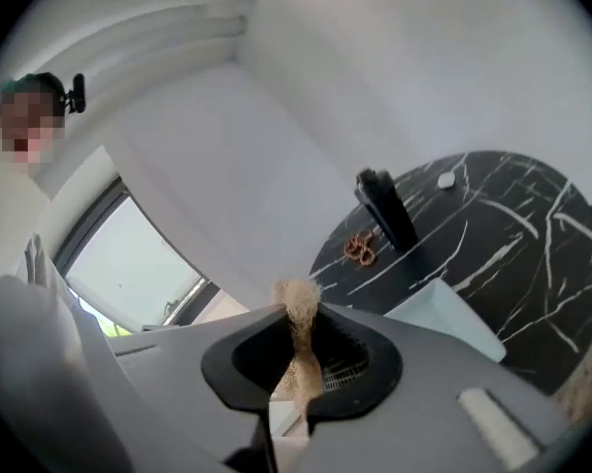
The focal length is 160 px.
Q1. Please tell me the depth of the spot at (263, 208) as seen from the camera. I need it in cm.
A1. around 81.5 centimetres

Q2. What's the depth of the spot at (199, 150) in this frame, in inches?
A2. around 26.4 inches

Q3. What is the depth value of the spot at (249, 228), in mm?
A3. around 774 millimetres

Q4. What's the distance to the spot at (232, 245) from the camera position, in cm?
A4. around 73.3 centimetres

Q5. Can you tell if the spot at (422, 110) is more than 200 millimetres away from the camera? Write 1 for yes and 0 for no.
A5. 1

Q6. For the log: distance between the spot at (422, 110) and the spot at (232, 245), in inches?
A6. around 41.8 inches

